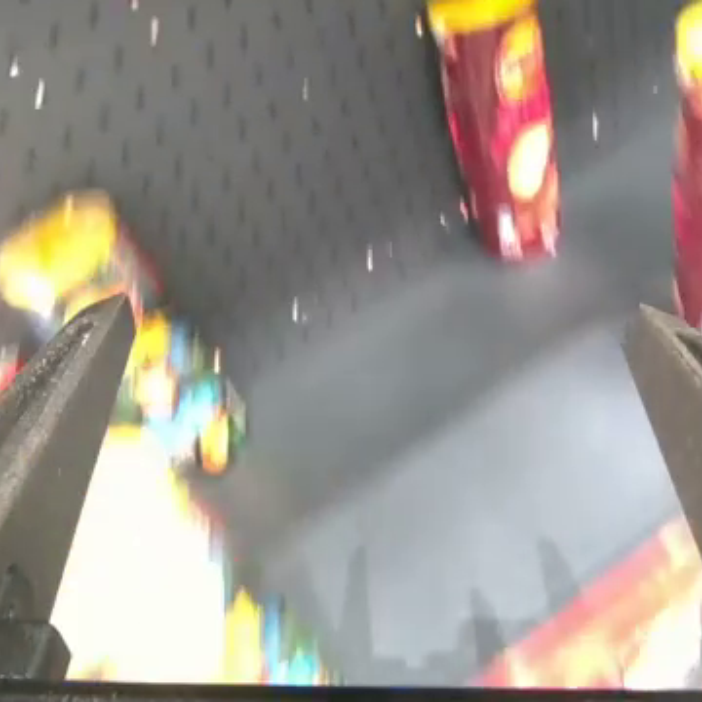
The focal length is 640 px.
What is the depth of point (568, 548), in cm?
35.5
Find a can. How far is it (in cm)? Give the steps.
Pixel: (486, 30)
Edges: (450, 136), (550, 117)
Size in pixels = sqrt((550 - 450)^2 + (136 - 117)^2) = 102 px
Actual size: about 6.9 cm
Distance = focal length * actual size / size in pixels = 640 * 6.9 / 102 = 43.3 cm
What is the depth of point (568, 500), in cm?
37.5
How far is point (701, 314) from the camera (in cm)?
36.3
